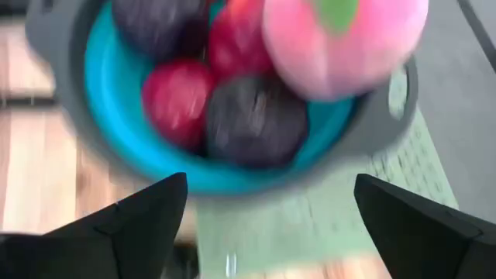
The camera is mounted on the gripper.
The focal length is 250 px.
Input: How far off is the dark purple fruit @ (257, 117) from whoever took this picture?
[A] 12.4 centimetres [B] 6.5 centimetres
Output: A
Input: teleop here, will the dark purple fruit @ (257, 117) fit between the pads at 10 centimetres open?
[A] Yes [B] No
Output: A
